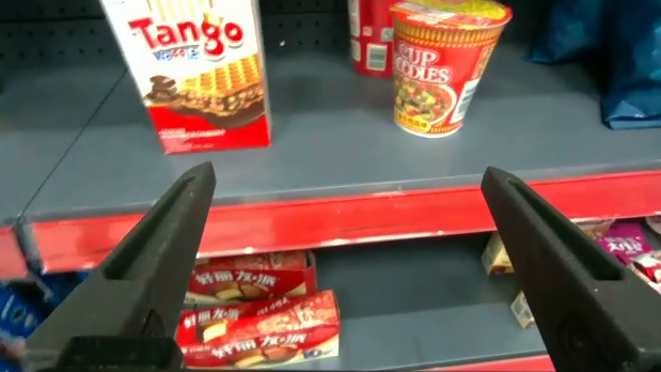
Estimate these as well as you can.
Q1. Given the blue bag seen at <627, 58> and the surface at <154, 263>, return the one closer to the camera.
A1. surface at <154, 263>

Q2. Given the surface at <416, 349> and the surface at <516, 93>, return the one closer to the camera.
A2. surface at <516, 93>

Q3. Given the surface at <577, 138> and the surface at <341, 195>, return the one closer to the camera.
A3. surface at <341, 195>

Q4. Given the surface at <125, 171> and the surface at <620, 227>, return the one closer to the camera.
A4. surface at <125, 171>

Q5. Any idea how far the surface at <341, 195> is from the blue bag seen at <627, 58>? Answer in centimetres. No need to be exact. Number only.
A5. 33

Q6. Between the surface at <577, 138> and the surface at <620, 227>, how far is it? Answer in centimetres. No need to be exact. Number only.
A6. 61

